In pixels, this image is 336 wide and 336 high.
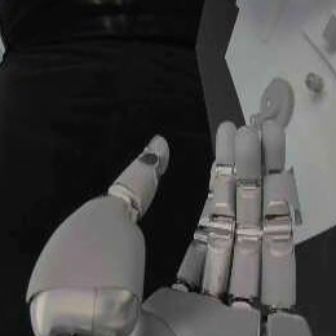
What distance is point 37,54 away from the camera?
1.154 m

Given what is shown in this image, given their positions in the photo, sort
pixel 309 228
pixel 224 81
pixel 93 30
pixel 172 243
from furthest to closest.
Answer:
pixel 93 30 → pixel 172 243 → pixel 224 81 → pixel 309 228

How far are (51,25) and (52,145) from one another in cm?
100.8

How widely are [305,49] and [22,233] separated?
1.035 metres

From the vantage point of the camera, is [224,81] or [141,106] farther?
[141,106]

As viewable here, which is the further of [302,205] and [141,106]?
[141,106]

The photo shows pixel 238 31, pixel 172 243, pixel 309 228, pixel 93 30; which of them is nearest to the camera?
pixel 309 228

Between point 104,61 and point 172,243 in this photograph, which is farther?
point 104,61

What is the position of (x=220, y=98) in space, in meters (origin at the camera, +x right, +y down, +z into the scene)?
(0.141, -0.153, 0.458)

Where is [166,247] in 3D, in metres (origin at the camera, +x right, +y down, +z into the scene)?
(-0.009, 0.272, 0.724)

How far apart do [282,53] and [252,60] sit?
0.087m

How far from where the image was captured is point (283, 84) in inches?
7.42

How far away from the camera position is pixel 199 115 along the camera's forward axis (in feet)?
3.389

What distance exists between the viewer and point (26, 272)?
0.576 metres

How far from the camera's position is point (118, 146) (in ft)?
2.889

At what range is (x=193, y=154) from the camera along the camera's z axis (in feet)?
3.021

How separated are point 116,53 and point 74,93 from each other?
1.376 feet

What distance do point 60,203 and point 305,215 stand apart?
2.865 ft

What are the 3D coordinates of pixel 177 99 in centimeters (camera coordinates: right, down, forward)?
(5.8, -33.5, 106.1)

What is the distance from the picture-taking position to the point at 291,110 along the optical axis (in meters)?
0.183

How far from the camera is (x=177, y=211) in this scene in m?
0.793

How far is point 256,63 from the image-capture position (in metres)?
0.264

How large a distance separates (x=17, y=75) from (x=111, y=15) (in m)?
0.840
